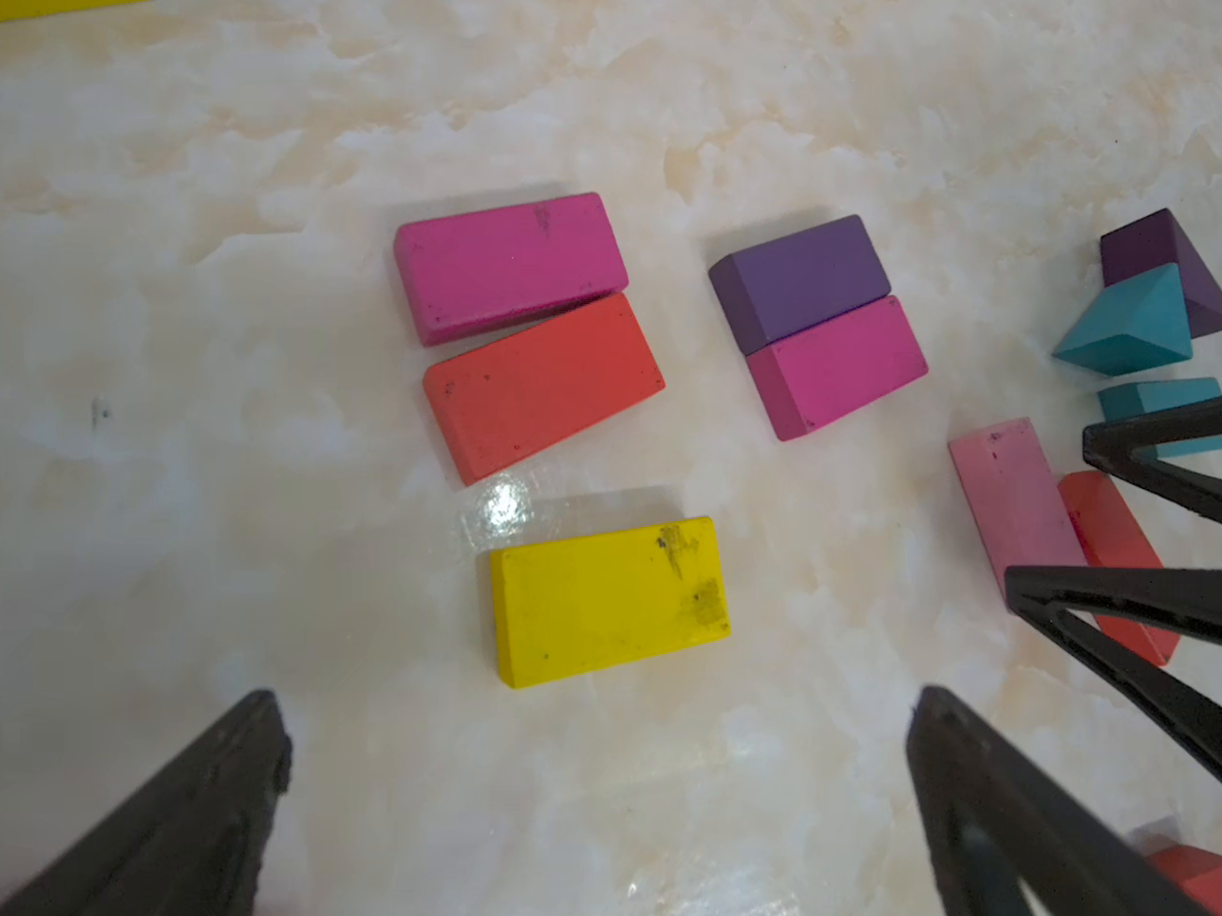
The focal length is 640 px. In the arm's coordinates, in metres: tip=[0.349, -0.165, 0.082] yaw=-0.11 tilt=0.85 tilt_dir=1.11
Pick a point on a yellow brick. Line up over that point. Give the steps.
Yellow brick: pixel (608, 599)
Spot straight below the gripper: (508, 678)
Gap right in the image ≈ 0.024 m
Gap up in the image ≈ 0.016 m
Image right, in the arm's axes = (cos(yaw), sin(yaw)) = (cos(-0.11), sin(-0.11)) = (0.994, -0.110)
Image up, in the arm's axes = (-sin(yaw), cos(yaw)) = (0.110, 0.994)
Move = gap right · image right + gap up · image up = 0.024 · (0.994, -0.110) + 0.016 · (0.110, 0.994) = (0.026, 0.013) m
New position = tip + move = (0.349, -0.165) + (0.026, 0.013) = (0.375, -0.152) m
Distance to move = √(0.026² + 0.013²) = 0.029 m
Lined up before moving (within 0.02 m)? 0.029 ≥ 0.02, so no
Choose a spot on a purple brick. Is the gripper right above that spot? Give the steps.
Purple brick: pixel (794, 281)
Spot straight below the gripper: (508, 678)
Gap right in the image ≈ 0.089 m
Gap up in the image ≈ 0.107 m
Image right, in the arm's axes = (cos(yaw), sin(yaw)) = (cos(-0.11), sin(-0.11)) = (0.994, -0.110)
Image up, in the arm's axes = (-sin(yaw), cos(yaw)) = (0.110, 0.994)
Move = gap right · image right + gap up · image up = 0.089 · (0.994, -0.110) + 0.107 · (0.110, 0.994) = (0.100, 0.097) m
New position = tip + move = (0.349, -0.165) + (0.100, 0.097) = (0.449, -0.068) m
Distance to move = √(0.100² + 0.097²) = 0.139 m
Lined up (within 0.02 m)? 0.139 ≥ 0.02, so no
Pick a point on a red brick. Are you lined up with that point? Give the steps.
Red brick: pixel (541, 383)
Spot straight below the gripper: (508, 678)
Gap right in the image ≈ 0.006 m
Gap up in the image ≈ 0.067 m
Image right, in the arm's axes = (cos(yaw), sin(yaw)) = (cos(-0.11), sin(-0.11)) = (0.994, -0.110)
Image up, in the arm's axes = (-sin(yaw), cos(yaw)) = (0.110, 0.994)
Move = gap right · image right + gap up · image up = 0.006 · (0.994, -0.110) + 0.067 · (0.110, 0.994) = (0.013, 0.066) m
New position = tip + move = (0.349, -0.165) + (0.013, 0.066) = (0.362, -0.099) m
Distance to move = √(0.013² + 0.066²) = 0.067 m
Lined up (within 0.02 m)? 0.067 ≥ 0.02, so no
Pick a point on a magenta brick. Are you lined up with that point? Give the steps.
Magenta brick: pixel (508, 266)
Spot straight below the gripper: (508, 678)
Gap right in the image ≈ -0.005 m
Gap up in the image ≈ 0.096 m
Image right, in the arm's axes = (cos(yaw), sin(yaw)) = (cos(-0.11), sin(-0.11)) = (0.994, -0.110)
Image up, in the arm's axes = (-sin(yaw), cos(yaw)) = (0.110, 0.994)
Move = gap right · image right + gap up · image up = -0.005 · (0.994, -0.110) + 0.096 · (0.110, 0.994) = (0.006, 0.096) m
New position = tip + move = (0.349, -0.165) + (0.006, 0.096) = (0.355, -0.069) m
Distance to move = √(0.006² + 0.096²) = 0.096 m
Lined up (within 0.02 m)? 0.096 ≥ 0.02, so no
